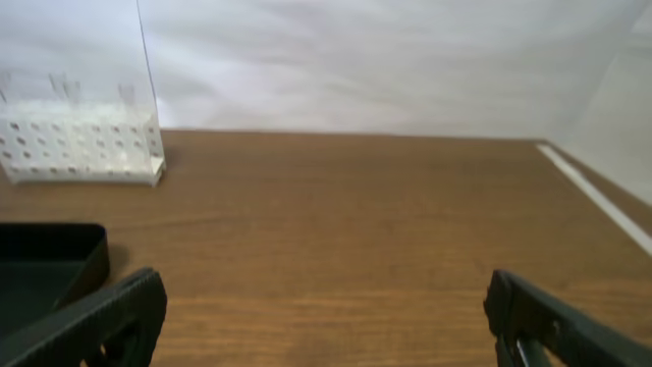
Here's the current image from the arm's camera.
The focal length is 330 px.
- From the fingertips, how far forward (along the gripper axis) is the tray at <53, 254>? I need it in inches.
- It's 5.5 in.
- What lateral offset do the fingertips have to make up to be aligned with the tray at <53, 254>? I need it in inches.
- Maybe 10.5 in to the left.
